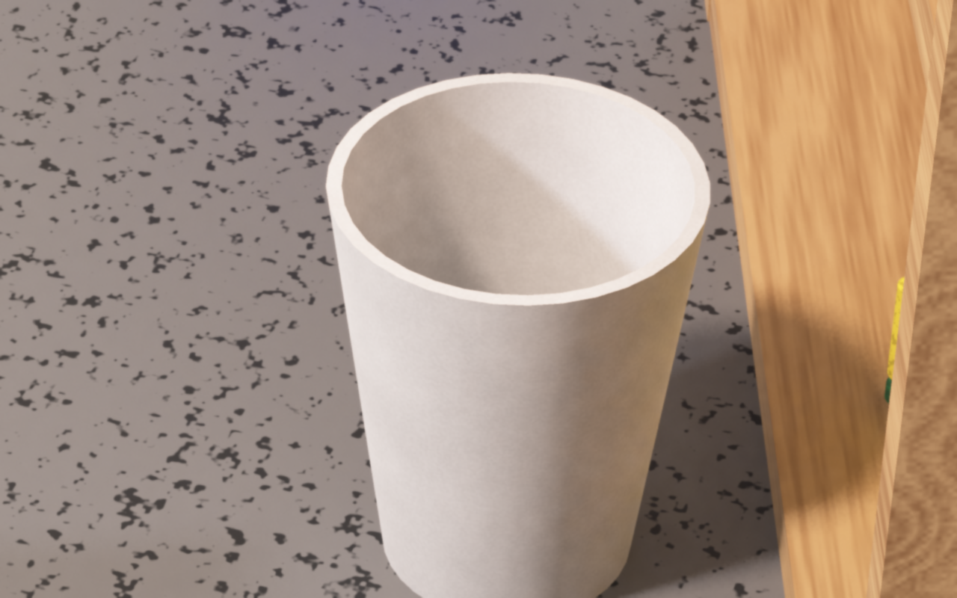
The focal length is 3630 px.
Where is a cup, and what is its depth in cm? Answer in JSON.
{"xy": [513, 381], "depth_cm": 70.4}
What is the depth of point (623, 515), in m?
0.750
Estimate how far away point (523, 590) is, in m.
0.750
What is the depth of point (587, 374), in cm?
70.7
